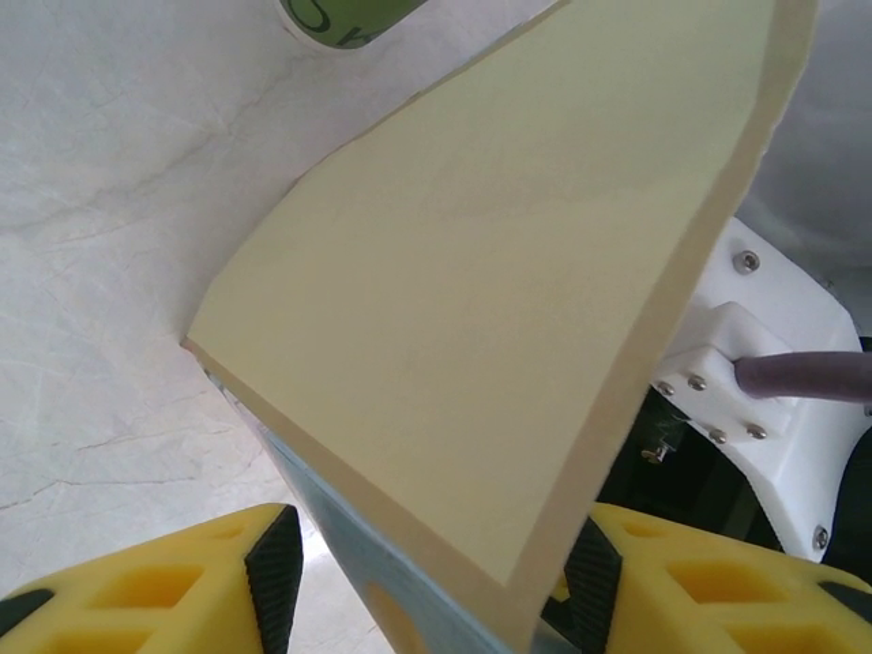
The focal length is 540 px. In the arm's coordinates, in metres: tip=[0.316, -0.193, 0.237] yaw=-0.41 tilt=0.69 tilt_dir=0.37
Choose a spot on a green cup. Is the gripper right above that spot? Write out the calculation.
Green cup: pixel (334, 23)
Spot straight below the gripper: (219, 399)
Offset right in the picture: about 0.047 m
Offset up in the picture: about 0.188 m
Picture right, in the arm's axes = (cos(yaw), sin(yaw)) = (cos(-0.41), sin(-0.41)) = (0.917, -0.399)
Picture up, in the arm's axes = (-sin(yaw), cos(yaw)) = (0.399, 0.917)
Move = offset right * picture right + offset up * picture up = 0.047 * (0.917, -0.399) + 0.188 * (0.399, 0.917) = (0.118, 0.154) m
New position = tip + move = (0.316, -0.193) + (0.118, 0.154) = (0.434, -0.039) m
Length of the move = sqrt(0.118^2 + 0.154^2) = 0.194 m
Lined up (within 0.02 m)? 0.194 >= 0.02, so no
